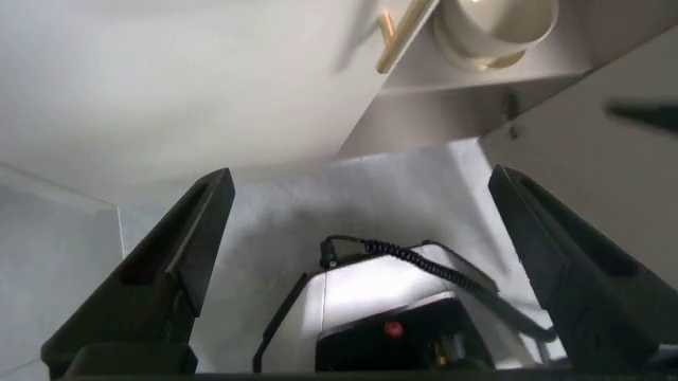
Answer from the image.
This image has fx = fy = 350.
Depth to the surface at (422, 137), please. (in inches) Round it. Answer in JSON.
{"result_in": 29}

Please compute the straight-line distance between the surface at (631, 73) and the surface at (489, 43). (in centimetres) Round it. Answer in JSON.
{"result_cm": 21}

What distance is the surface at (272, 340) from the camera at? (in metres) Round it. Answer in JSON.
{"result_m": 0.53}

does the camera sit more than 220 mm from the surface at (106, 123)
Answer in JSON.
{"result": true}

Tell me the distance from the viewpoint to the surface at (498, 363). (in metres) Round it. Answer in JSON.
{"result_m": 0.58}

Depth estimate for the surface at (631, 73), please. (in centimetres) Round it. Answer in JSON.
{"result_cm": 42}

